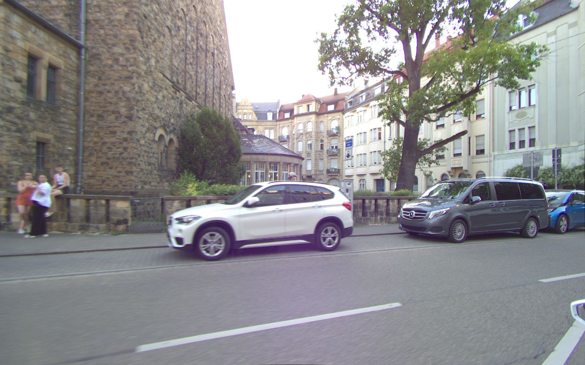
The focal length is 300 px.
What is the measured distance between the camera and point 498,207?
922cm

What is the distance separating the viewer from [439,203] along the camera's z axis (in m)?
8.56

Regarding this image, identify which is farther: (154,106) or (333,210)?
(154,106)

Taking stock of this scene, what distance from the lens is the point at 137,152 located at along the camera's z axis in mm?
12527

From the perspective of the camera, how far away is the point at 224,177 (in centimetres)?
1641

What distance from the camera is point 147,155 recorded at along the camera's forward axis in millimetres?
13239

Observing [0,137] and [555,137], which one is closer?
[0,137]

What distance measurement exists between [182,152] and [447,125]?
97.8 feet

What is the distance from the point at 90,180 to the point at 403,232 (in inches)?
478

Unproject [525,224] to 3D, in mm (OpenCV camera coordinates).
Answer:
(7489, 1250, 9725)

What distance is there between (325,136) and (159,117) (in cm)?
4610

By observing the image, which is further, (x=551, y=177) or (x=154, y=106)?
(x=551, y=177)

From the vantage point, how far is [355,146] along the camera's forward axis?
51.5 metres

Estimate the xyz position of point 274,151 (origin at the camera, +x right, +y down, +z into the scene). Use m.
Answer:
(-2.09, -3.39, 31.41)

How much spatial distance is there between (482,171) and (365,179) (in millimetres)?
19966

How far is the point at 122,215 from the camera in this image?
28.8ft

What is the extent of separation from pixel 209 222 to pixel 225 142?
11.3 m

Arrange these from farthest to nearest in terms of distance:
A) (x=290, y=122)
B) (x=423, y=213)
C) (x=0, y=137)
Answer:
(x=290, y=122)
(x=0, y=137)
(x=423, y=213)

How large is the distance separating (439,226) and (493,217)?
2113 millimetres

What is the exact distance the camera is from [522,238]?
9148 mm

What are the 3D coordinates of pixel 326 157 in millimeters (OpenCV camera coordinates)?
(6197, -5176, 58180)

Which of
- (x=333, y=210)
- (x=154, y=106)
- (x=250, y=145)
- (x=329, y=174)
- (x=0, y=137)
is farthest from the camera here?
(x=329, y=174)

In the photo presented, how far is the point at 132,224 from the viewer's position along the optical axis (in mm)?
10136
